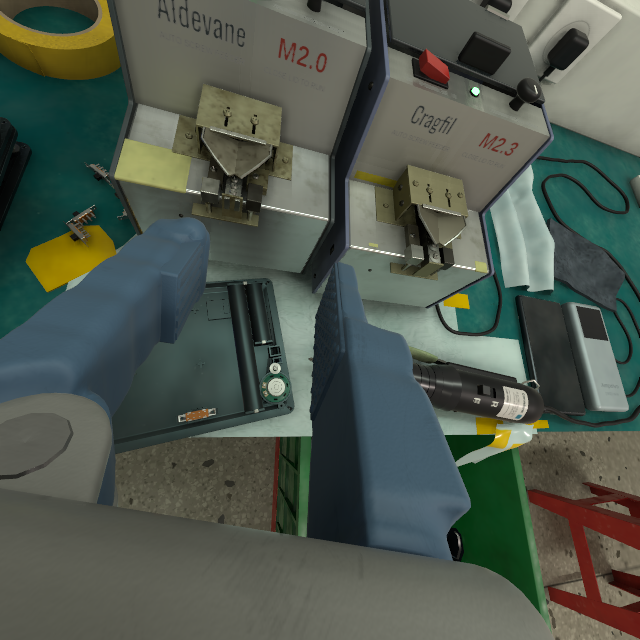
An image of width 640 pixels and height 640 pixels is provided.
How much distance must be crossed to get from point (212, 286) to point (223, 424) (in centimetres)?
11.2

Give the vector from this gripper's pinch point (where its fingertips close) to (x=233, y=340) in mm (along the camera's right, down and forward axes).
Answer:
(-73, 32, 98)

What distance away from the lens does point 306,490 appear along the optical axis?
0.411m

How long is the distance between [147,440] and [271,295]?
0.143 metres

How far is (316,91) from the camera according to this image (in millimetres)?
183

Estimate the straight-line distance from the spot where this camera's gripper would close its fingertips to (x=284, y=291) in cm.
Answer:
13.1

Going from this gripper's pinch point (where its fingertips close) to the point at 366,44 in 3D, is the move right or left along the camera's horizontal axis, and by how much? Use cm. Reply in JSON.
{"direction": "right", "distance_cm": 2.5}

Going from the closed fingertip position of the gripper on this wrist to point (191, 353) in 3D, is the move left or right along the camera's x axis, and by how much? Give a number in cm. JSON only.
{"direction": "left", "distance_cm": 10.2}

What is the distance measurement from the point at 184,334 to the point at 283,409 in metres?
0.099

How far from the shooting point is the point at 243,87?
17.9 centimetres

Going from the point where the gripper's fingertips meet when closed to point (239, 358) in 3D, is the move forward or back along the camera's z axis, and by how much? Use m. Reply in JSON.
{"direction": "forward", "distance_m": 0.088}

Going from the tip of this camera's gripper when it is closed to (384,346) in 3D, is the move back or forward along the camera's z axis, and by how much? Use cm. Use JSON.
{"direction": "back", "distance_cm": 6.2}

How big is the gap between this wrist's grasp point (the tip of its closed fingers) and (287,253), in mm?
110

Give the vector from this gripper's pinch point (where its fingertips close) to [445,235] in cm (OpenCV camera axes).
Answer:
(8.6, -4.4, 6.0)

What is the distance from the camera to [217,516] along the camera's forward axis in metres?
0.826

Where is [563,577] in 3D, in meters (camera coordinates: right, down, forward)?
(0.903, 0.955, 1.083)

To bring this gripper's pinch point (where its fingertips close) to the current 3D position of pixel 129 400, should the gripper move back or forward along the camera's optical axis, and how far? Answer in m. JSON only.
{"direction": "forward", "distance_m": 0.064}

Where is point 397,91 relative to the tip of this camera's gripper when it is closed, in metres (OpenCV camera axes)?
(0.044, -0.118, 0.026)

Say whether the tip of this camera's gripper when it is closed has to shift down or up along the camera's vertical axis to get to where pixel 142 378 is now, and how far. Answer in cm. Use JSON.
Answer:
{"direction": "down", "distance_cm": 5.8}

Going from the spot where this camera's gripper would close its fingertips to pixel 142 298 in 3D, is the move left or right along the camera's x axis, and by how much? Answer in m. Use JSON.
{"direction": "left", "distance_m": 0.049}
